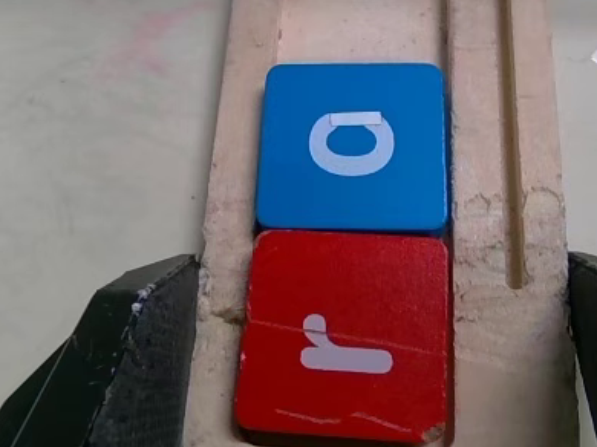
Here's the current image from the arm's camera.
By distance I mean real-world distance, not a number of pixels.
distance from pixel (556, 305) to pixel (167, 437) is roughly 6.4 cm
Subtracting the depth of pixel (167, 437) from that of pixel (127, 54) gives 3.8 cm.
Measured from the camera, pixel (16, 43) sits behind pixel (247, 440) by 3.6 cm.
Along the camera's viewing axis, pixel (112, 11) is 12.9 cm out.
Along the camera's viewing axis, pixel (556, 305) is 9.7 cm out.
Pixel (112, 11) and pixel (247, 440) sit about 9.1 cm from each other.
